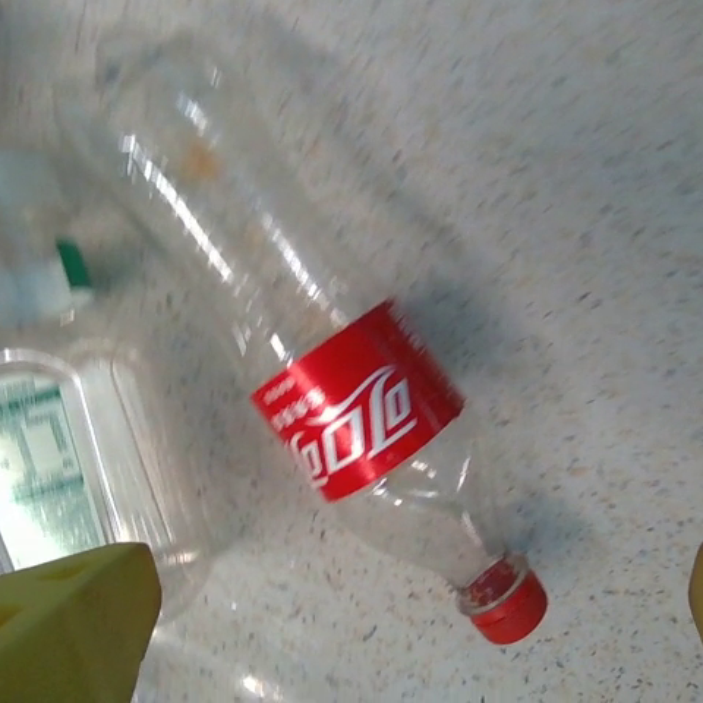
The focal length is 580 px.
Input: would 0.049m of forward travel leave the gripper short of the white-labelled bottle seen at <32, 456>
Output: yes
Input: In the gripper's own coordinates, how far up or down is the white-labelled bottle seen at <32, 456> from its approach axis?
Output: down by 0.030m
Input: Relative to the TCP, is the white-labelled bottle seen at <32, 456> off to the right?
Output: no
